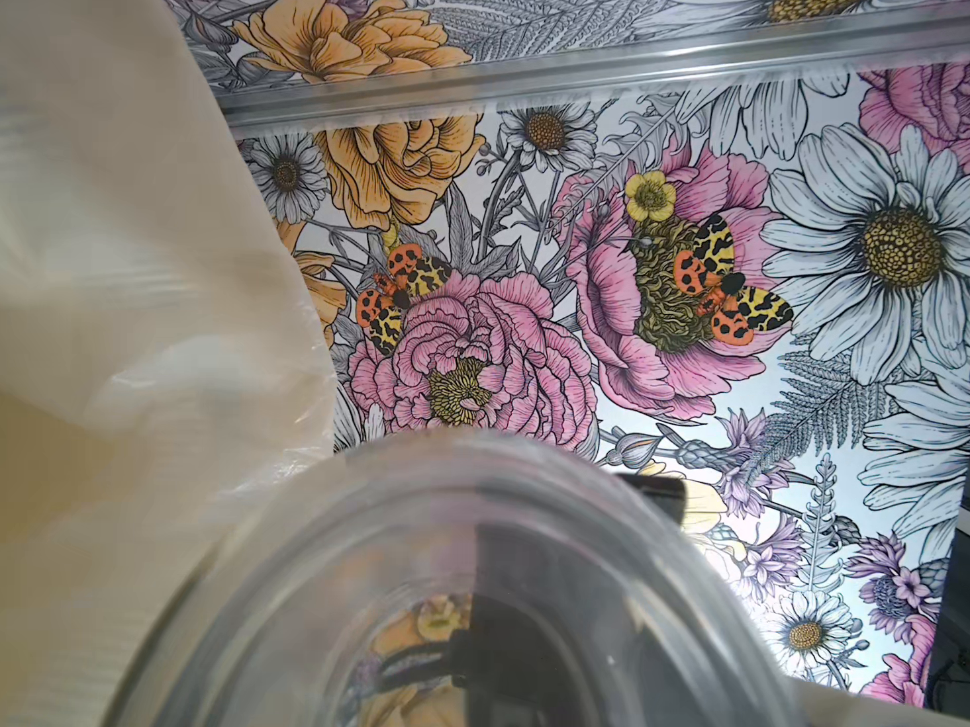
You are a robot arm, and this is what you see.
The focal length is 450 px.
whats the distance gripper tips -> the lid located at (316, 640)
1.2 inches
